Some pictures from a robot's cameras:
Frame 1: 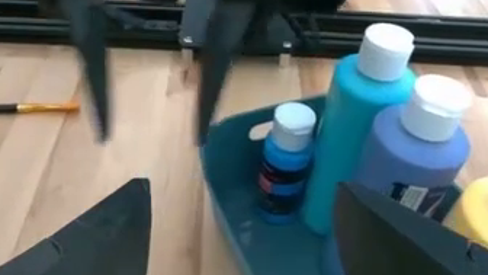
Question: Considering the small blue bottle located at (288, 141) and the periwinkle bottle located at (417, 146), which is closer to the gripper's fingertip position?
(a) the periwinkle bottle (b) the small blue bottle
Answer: a

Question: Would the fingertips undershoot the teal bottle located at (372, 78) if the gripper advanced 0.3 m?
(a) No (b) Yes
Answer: a

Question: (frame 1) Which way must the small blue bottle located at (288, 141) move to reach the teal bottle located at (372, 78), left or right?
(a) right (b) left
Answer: a

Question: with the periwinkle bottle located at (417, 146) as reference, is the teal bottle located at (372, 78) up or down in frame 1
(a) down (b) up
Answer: b

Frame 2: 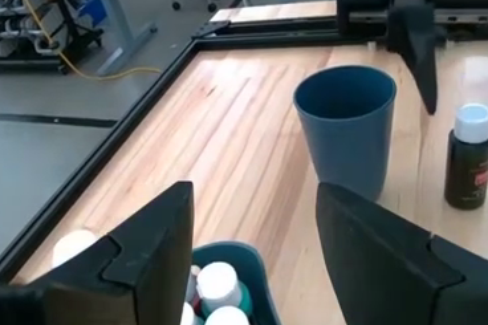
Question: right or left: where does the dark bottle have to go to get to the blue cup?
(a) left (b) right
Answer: a

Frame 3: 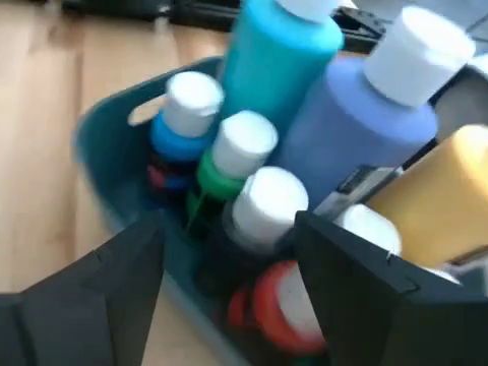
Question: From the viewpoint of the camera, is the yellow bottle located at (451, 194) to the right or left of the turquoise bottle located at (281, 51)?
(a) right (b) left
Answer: a

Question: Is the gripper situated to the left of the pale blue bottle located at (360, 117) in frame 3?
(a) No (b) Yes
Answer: b

